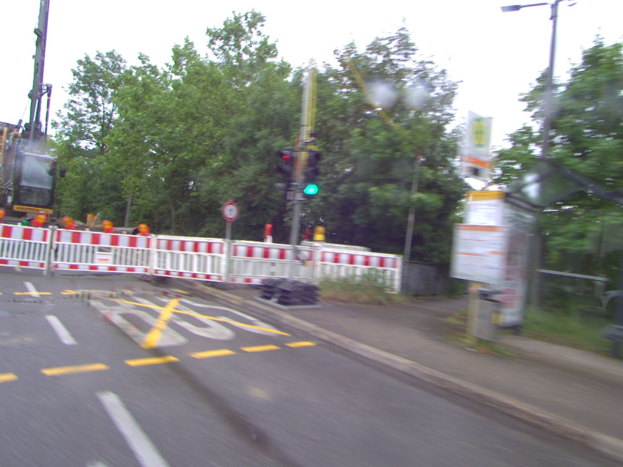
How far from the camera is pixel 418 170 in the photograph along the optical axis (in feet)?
32.8

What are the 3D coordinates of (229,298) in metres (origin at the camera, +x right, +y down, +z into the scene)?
(-1.73, 1.33, 8.12)

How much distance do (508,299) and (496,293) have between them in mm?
681

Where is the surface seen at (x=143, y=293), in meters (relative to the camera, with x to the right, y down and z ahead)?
(-3.51, 1.21, 8.09)

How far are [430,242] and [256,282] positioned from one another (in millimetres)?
5843

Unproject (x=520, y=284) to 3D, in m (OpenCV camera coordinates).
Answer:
(3.74, 0.89, 6.80)

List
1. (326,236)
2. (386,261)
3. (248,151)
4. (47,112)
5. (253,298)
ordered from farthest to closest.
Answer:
(47,112), (326,236), (248,151), (386,261), (253,298)

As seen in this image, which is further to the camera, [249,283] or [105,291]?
[249,283]

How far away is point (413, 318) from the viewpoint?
791cm

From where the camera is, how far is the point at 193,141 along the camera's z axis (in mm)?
18365

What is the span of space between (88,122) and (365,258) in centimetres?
3133

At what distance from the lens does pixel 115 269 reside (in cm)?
945

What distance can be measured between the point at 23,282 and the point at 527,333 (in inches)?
406

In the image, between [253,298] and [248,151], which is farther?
[248,151]

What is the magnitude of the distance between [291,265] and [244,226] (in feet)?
26.7

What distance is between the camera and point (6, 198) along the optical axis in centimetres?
1270

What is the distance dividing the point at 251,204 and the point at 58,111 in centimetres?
2697

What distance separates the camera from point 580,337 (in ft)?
23.3

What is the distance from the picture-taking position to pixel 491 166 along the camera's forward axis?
578cm

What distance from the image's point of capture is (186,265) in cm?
1035

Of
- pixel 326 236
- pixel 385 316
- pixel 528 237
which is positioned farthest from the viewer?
pixel 326 236

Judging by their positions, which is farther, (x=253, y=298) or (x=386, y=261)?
(x=386, y=261)

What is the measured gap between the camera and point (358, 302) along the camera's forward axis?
872cm
